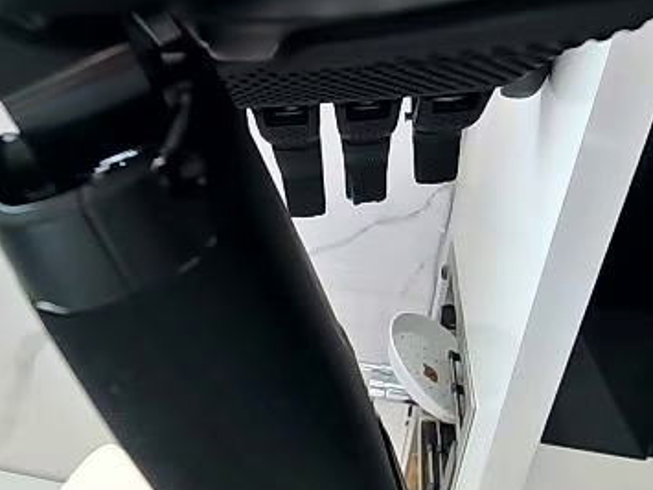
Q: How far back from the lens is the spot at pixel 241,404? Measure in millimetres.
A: 69
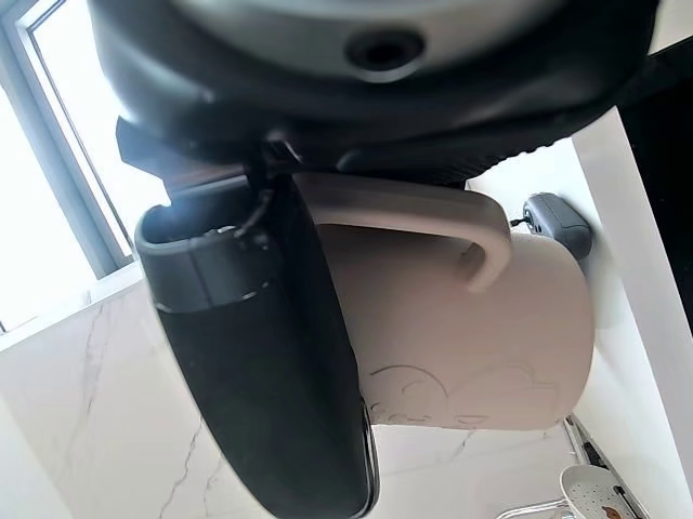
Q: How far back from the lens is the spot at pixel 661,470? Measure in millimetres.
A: 341
